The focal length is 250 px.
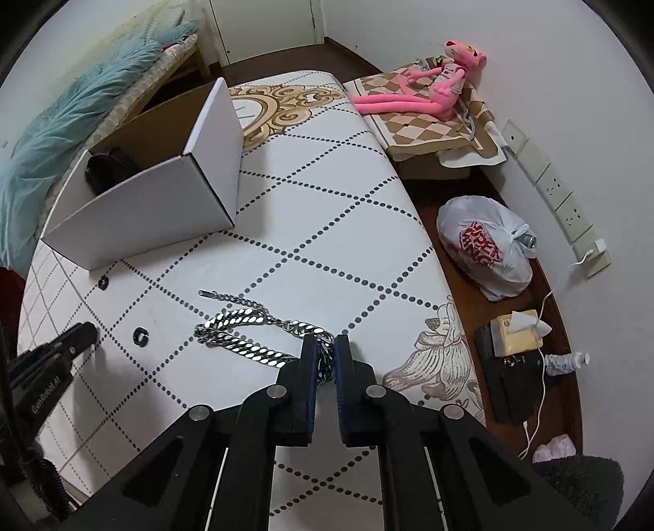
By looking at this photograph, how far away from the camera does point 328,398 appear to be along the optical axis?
0.120 metres

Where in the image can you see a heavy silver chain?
(254,331)

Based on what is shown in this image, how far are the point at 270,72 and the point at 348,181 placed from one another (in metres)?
1.761

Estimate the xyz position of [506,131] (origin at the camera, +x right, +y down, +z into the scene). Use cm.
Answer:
(49.1, -39.8, 46.3)

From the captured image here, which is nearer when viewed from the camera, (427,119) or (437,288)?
(437,288)

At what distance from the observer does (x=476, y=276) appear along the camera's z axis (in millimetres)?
520

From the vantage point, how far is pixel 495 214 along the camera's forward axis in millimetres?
493

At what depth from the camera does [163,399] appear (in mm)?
122

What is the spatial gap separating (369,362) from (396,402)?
59mm

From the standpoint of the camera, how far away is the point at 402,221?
0.158m

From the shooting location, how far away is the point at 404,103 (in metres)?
0.558

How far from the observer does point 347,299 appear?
0.462ft

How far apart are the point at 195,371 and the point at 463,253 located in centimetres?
54.4

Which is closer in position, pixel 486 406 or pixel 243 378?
pixel 243 378

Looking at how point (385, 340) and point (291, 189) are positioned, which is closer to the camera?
point (385, 340)

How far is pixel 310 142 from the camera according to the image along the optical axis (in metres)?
0.199

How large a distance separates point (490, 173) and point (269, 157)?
0.725m

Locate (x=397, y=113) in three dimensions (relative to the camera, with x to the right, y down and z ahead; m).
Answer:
(0.199, -0.455, 0.571)
